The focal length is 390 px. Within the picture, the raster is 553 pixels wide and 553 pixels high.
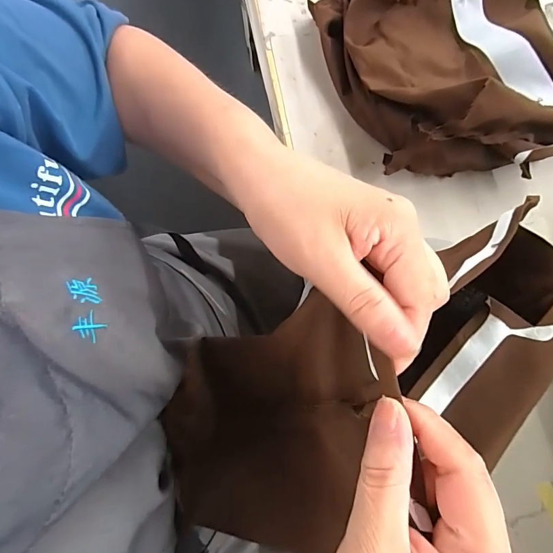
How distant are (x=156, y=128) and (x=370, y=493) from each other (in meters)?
0.251

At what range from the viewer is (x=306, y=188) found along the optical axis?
0.183 m

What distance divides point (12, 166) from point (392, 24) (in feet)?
1.296

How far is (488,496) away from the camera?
152 millimetres

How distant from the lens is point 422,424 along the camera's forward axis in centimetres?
17.0

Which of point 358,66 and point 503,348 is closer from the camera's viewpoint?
point 503,348

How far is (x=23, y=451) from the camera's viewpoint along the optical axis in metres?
0.151

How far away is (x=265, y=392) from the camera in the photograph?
0.243 meters

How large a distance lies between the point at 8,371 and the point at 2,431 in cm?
2.3

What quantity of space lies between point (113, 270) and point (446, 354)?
221 mm

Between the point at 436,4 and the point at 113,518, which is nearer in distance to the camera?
the point at 113,518

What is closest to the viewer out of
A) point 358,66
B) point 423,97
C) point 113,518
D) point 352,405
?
point 352,405

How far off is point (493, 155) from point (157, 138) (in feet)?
1.042

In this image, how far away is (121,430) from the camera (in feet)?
0.691

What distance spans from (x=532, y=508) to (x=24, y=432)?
0.381 metres

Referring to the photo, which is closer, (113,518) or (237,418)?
(113,518)

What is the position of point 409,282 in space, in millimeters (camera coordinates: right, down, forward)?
(60, 3, 173)

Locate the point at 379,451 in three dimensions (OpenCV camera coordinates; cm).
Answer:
(4.3, 7.2, 16.6)

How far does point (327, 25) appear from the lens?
1.345 ft

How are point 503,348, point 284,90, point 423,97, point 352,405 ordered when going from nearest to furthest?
1. point 352,405
2. point 503,348
3. point 423,97
4. point 284,90

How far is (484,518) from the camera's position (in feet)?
0.489

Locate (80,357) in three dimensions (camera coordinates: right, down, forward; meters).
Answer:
(-0.104, 0.043, 0.219)

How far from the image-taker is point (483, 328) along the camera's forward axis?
0.247 metres
